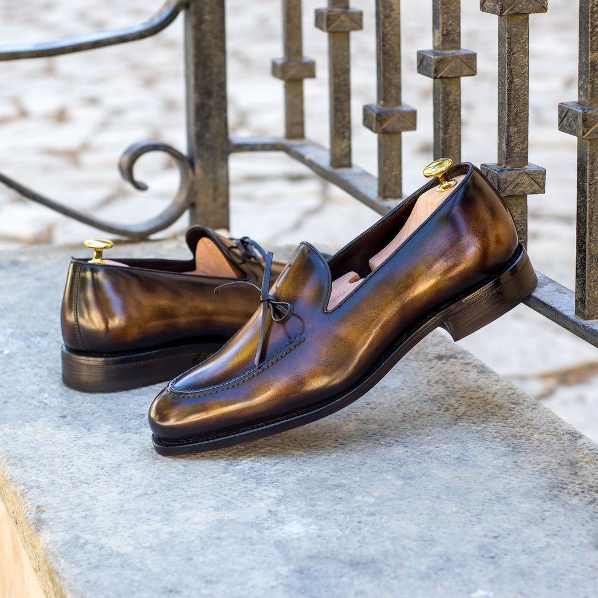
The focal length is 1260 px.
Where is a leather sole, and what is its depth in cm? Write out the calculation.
Location: (445, 316)
Opposite edges: (161, 454), (535, 274)
Apparent size = sqrt((535 - 161)**2 + (454 - 274)**2) = 415 px
Physical size ~ 27.8 cm
Distance from the camera = focal length * physical size / apparent size = 1260 * 27.8 / 415 = 84.4 cm
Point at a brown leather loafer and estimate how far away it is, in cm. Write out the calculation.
Location: (352, 330)
Opposite edges: (155, 441), (510, 220)
Apparent size = sqrt((510 - 155)**2 + (441 - 220)**2) = 418 px
Physical size ~ 27.7 cm
Distance from the camera = focal length * physical size / apparent size = 1260 * 27.7 / 418 = 83.5 cm
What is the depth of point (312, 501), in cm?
78.9
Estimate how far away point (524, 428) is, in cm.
86.8
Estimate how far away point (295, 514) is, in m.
0.777
